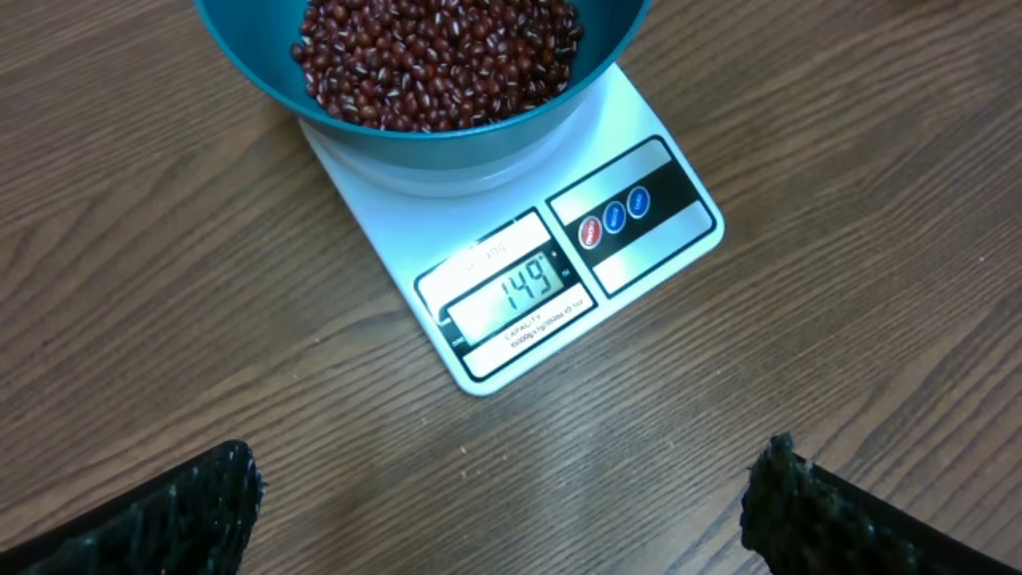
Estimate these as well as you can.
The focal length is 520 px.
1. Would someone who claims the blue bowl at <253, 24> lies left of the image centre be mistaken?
no
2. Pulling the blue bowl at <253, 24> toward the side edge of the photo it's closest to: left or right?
left
